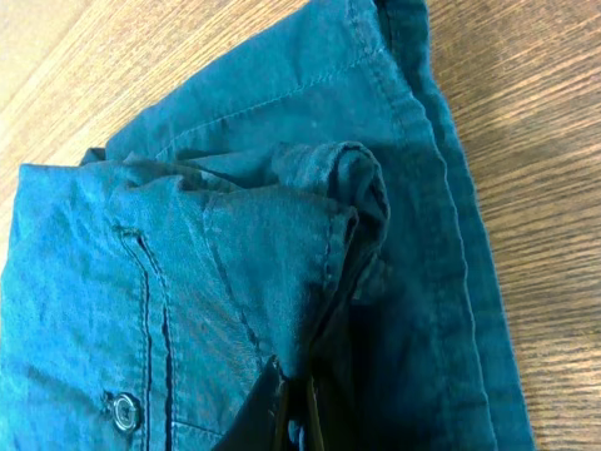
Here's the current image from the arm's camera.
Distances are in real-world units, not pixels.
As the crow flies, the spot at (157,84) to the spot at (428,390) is 8.3 inches.
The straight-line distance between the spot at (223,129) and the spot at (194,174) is 0.9 inches.
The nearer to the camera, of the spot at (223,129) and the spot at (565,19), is the spot at (565,19).
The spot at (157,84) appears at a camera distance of 9.2 inches.
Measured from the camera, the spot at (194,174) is 6.2 inches away.
